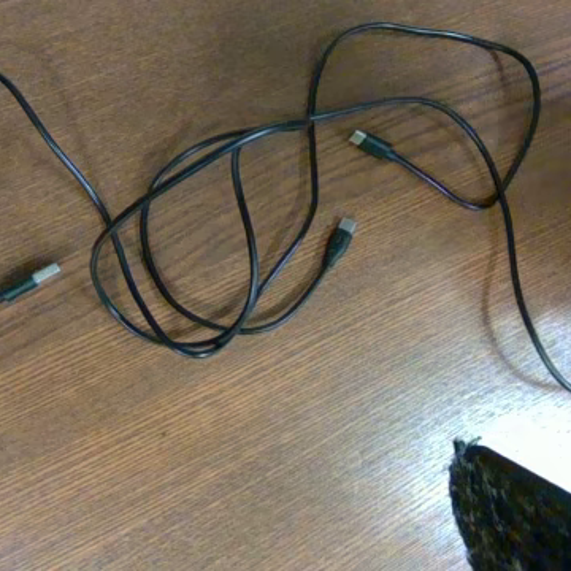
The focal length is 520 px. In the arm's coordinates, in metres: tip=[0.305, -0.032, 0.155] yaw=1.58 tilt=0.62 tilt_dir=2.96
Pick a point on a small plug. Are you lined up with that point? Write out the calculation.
Small plug: at (343, 232)
Spot straight below the gripper: (173, 403)
Offset right in the picture ≈ 0.090 m
Offset up in the picture ≈ 0.091 m
Picture right, in the arm's axes = (cos(yaw), sin(yaw)) = (cos(1.58), sin(1.58)) = (-0.009, 1.000)
Picture up, in the arm's axes = (-sin(yaw), cos(yaw)) = (-1.000, -0.009)
Move = offset right * picture right + offset up * picture up = 0.090 * (-0.009, 1.000) + 0.091 * (-1.000, -0.009) = (-0.092, 0.089) m
New position = tip + move = (0.305, -0.032) + (-0.092, 0.089) = (0.213, 0.057) m
Distance to move = sqrt((-0.092)^2 + 0.089^2) = 0.128 m
Lined up (within 0.02 m)? 0.128 >= 0.02, so no
